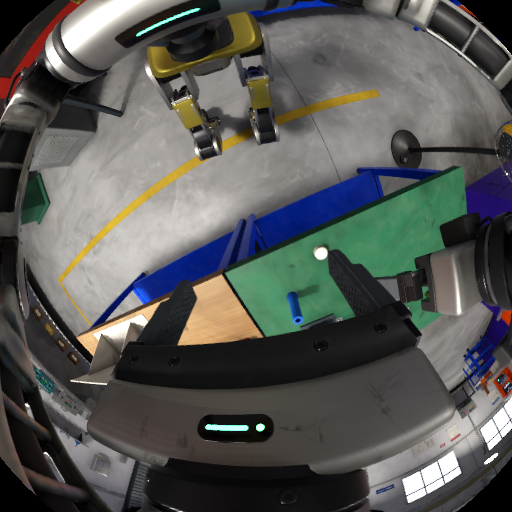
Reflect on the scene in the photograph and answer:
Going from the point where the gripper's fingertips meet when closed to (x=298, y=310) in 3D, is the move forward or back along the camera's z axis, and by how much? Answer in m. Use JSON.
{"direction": "forward", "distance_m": 0.293}

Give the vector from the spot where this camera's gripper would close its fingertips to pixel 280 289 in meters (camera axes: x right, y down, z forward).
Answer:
(0.063, 0.073, 0.361)

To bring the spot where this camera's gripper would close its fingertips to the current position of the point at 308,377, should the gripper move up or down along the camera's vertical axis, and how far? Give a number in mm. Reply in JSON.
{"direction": "down", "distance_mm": 16}

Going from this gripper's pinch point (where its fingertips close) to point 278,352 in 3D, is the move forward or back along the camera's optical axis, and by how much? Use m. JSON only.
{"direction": "back", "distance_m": 0.096}

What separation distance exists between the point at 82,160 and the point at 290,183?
66.48 inches

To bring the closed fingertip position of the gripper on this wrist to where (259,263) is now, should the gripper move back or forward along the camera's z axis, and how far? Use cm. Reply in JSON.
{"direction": "forward", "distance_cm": 33.1}

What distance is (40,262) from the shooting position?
1.43m

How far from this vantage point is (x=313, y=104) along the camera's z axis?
93.4 centimetres

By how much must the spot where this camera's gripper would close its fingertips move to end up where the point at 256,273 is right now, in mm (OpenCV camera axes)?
(-1, 28, 343)

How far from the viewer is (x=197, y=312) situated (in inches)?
21.66

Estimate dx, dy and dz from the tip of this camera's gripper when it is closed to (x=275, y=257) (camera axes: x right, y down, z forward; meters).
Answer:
(0.046, -0.013, 0.324)

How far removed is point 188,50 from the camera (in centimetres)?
17.6

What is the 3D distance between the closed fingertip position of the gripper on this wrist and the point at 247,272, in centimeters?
34.3

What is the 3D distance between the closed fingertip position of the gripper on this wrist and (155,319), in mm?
82

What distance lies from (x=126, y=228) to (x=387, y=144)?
201.4 centimetres

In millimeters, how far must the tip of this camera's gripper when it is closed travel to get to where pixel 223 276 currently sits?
364

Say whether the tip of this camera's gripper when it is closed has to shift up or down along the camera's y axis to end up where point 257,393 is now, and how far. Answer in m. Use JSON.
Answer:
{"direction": "down", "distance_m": 0.020}

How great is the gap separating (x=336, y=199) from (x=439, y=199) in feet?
2.04

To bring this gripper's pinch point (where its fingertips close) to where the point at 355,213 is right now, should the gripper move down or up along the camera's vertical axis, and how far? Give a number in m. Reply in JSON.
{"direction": "up", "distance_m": 0.122}

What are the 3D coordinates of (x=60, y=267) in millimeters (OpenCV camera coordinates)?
(-2224, 131, 1437)
